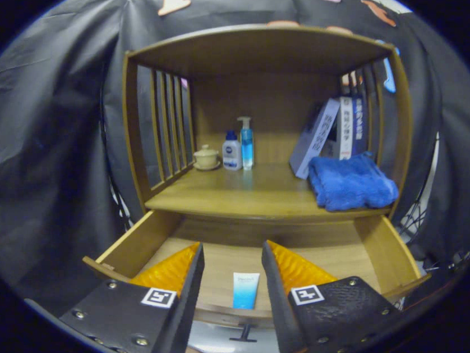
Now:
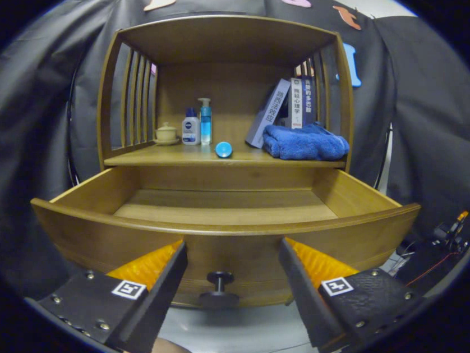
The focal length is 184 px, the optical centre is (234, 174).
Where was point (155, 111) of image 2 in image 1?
[193, 130]
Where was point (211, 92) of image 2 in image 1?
[251, 107]
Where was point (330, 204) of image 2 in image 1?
[366, 244]
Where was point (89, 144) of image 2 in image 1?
[126, 163]
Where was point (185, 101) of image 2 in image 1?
[224, 116]
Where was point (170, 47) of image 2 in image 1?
[197, 63]
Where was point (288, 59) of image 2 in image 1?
[334, 69]
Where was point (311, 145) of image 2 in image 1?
[359, 197]
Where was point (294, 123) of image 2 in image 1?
[343, 151]
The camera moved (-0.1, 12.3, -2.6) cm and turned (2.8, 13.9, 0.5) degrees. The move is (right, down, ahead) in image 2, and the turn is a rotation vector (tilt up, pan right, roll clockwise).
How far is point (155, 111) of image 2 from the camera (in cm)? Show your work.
In image 1: (193, 130)
Lens distortion: too large to triangulate
Depth: about 61.4 cm
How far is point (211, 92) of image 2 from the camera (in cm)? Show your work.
In image 1: (251, 107)
Lens distortion: too large to triangulate
Depth: about 62.2 cm
